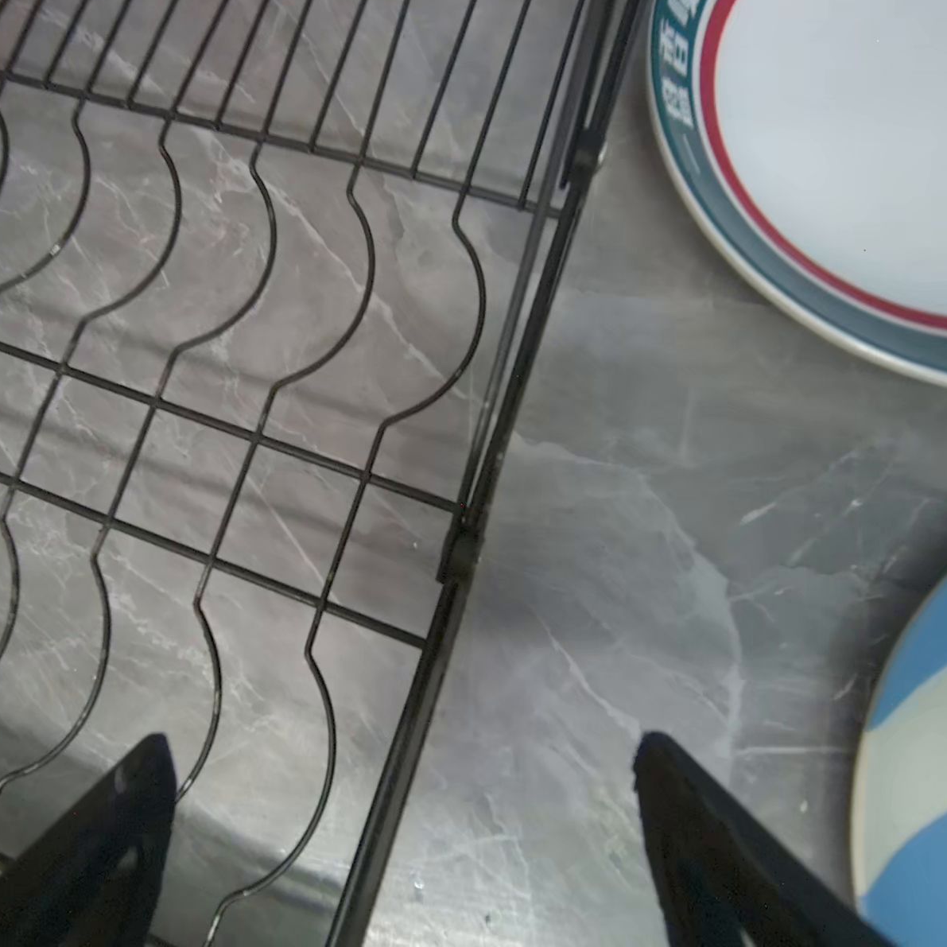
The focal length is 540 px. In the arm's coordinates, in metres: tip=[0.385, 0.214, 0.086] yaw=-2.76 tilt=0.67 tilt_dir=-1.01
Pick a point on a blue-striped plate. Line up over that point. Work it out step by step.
Blue-striped plate: at (928, 163)
Going straight down, the gripper lands at: (432, 675)
Error right in the image ≈ 0.159 m
Error up in the image ≈ 0.147 m
Image right, in the arm's axes = (cos(yaw), sin(yaw)) = (cos(-2.76), sin(-2.76)) = (-0.928, -0.372)
Image up, in the arm's axes = (-sin(yaw), cos(yaw)) = (0.372, -0.928)
Move = error right × image right + error up × image up = 0.159 × (-0.928, -0.372) + 0.147 × (0.372, -0.928) = (-0.093, -0.196) m
Goal = tip + move = (0.385, 0.214) + (-0.093, -0.196) = (0.292, 0.018) m
Distance to move = √((-0.093)² + (-0.196)²) = 0.217 m
Lined up to begin with (within 0.02 m)? 0.217 ≥ 0.02, so no
